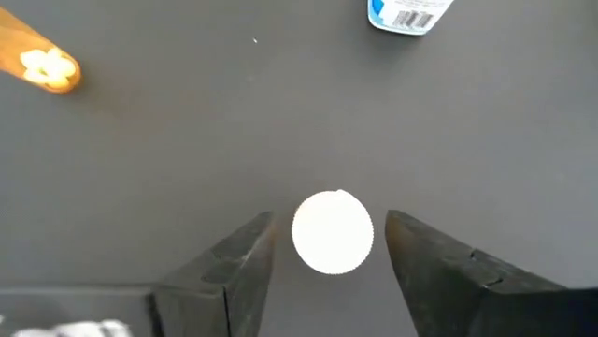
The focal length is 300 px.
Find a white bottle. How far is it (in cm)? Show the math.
Pixel: (405, 17)
Edge pixels: (368, 17), (440, 17)
Size in pixels = 440 - 368 = 72 px
Actual size ≈ 3.6 cm
Depth = focal length · actual size / size in pixels = 300 · 3.6 / 72 = 15.0 cm
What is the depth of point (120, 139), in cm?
16.1
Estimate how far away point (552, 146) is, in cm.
17.2
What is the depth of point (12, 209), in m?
0.154
